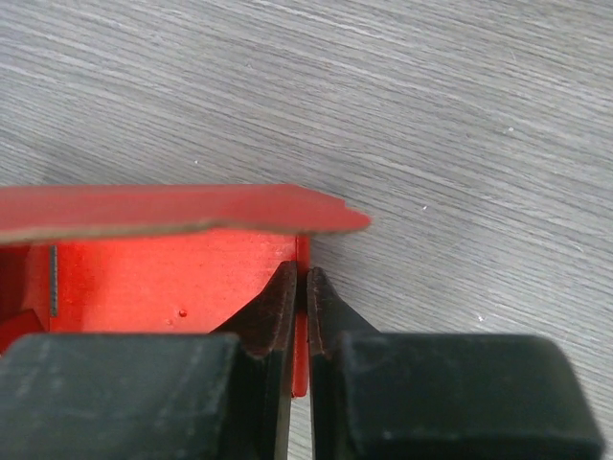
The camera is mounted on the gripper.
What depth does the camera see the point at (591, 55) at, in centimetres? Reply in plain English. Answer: From the viewpoint of this photo, the point at (591, 55) is 15.5 cm away.
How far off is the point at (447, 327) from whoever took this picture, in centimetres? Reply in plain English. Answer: The estimated depth of the point at (447, 327) from the camera is 16.1 cm.
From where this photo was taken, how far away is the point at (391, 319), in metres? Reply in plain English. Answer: From the lens, the point at (391, 319) is about 0.164 m away.
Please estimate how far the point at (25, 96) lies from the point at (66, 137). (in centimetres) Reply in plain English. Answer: The real-world distance between the point at (25, 96) and the point at (66, 137) is approximately 3.1 cm.
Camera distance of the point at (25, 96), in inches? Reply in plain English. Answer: Measured from the camera, the point at (25, 96) is 7.3 in away.
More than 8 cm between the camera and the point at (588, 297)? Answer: yes
